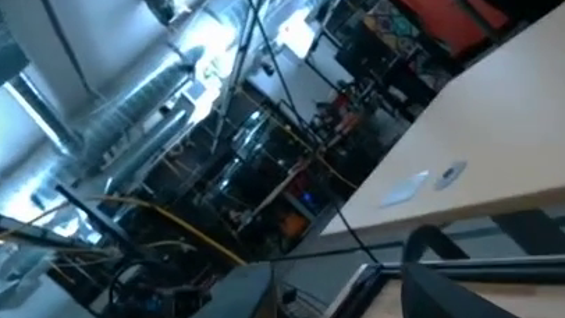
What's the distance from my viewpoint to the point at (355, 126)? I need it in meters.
4.24
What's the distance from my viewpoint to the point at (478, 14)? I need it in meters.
3.15
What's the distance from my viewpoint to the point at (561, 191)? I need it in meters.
0.49
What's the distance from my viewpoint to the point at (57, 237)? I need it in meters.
3.54
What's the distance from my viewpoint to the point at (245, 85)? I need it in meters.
5.24
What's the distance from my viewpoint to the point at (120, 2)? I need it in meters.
3.58
